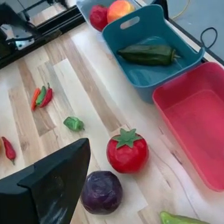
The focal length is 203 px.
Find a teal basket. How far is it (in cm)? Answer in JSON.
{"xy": [152, 76], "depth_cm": 44.1}
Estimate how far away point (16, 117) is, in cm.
46.6
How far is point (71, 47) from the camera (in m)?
0.554
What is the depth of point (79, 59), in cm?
52.2
